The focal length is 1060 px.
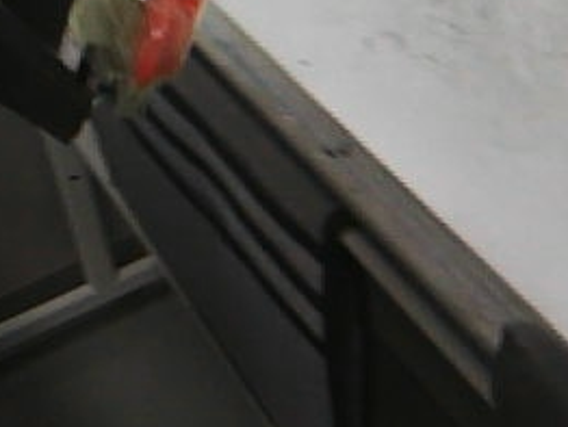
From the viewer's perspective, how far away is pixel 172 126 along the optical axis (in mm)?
697

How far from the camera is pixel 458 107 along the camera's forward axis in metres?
0.356

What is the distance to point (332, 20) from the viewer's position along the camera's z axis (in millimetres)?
404

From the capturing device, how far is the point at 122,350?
131.5cm

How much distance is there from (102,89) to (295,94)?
0.561 ft

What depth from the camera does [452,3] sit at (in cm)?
36.3

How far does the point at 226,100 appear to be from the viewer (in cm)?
45.8

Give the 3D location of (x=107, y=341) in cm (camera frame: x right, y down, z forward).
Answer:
(-22.0, 15.8, 133.1)

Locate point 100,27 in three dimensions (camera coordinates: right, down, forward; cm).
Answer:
(-4.1, -4.2, 23.3)

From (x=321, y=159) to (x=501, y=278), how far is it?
0.284 ft

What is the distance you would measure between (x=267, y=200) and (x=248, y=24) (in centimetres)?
16.4

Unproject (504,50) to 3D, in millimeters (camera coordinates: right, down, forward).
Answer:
(71, -53, 345)

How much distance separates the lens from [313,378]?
0.665 meters

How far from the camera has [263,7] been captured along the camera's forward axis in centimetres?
43.5

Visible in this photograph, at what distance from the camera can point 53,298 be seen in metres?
1.350
